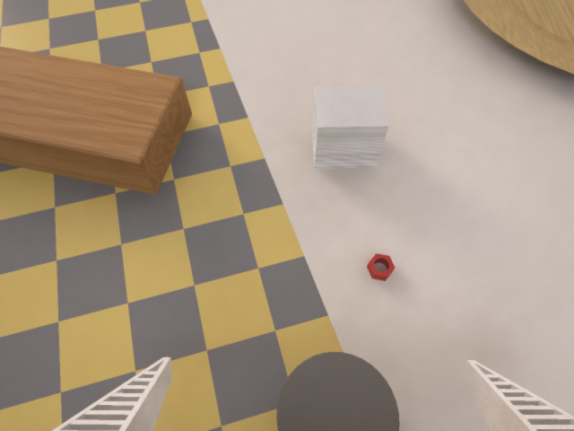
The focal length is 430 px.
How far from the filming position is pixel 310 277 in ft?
0.603

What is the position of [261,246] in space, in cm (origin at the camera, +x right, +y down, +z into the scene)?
(-1.1, 1.4, 19.1)

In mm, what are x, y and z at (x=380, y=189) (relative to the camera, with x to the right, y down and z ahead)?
(44, -12, 204)

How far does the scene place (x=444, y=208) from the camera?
19.9 cm

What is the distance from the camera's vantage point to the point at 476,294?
17.9cm

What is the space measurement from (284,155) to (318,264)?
0.195 feet

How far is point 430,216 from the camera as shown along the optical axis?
0.197m

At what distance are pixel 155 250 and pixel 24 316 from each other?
0.187 feet

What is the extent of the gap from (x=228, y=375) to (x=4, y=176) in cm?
14.6

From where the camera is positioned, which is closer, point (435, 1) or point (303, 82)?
point (303, 82)

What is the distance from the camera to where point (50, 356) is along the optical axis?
16.8cm

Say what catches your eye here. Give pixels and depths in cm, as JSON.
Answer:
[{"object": "cylinder", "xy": [336, 396], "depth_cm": 13.2}, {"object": "nut", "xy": [383, 260], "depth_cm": 18.4}, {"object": "block", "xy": [90, 119], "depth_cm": 19.1}]

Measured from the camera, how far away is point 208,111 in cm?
22.8

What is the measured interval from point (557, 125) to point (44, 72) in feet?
0.834

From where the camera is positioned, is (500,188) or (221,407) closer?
(221,407)

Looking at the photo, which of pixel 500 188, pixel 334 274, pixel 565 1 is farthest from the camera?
pixel 565 1

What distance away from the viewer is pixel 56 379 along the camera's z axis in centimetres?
16.4

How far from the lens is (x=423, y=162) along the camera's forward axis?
0.212 metres
